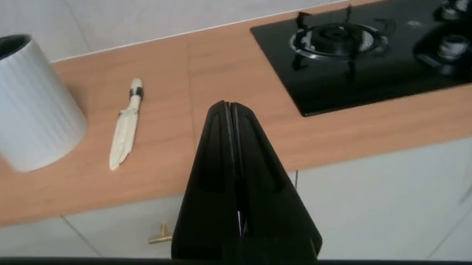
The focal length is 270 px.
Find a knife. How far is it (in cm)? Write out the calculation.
Location: (126, 127)
Endpoints: (116, 122), (136, 127)
Size in pixels = sqrt((136 - 116)**2 + (127 - 122)**2) = 21 px
True size ~ 3.9 cm
Distance from the camera = focal length * true size / size in pixels = 270 * 3.9 / 21 = 50.1 cm
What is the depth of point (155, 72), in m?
0.642
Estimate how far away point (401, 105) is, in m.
0.417
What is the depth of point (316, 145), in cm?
38.4
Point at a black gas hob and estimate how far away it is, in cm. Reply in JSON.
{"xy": [359, 45], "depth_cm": 55.1}
